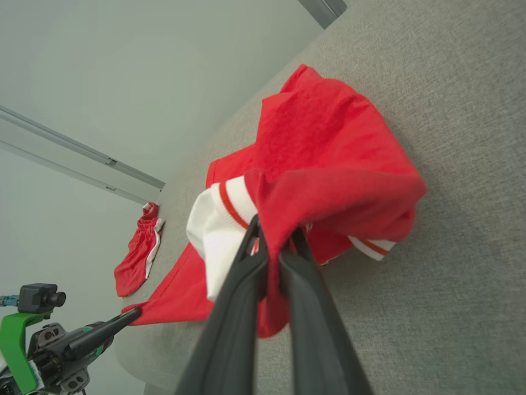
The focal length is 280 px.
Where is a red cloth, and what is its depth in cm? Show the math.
Position in the image: (133, 269)
Endpoints: (120, 296), (157, 216)
Size in pixels = sqrt((157 - 120)^2 + (296 - 216)^2) = 88 px
Physical size: about 18.4 cm
Distance = focal length * physical size / size in pixels = 280 * 18.4 / 88 = 58.5 cm
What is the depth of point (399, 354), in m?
0.169
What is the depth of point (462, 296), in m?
0.153
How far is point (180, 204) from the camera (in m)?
0.520
